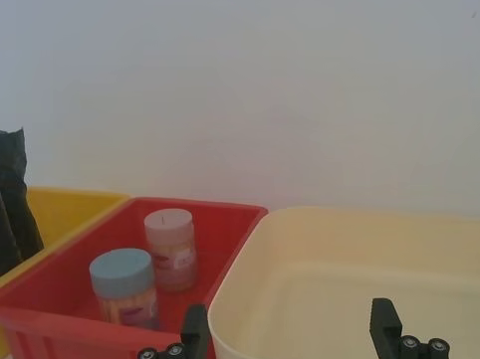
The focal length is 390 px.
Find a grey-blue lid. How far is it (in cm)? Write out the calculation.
Location: (121, 273)
Edge pixels: (92, 279), (151, 267)
Apparent span = sqrt((151 - 92)**2 + (279 - 267)**2) = 60 px
Physical span ~ 4.7 cm
Distance from the camera = focal length * physical span / apparent span = 390 * 4.7 / 60 = 30.6 cm
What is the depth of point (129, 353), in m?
0.276
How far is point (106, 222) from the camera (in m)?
0.444
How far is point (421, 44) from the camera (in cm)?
41.6
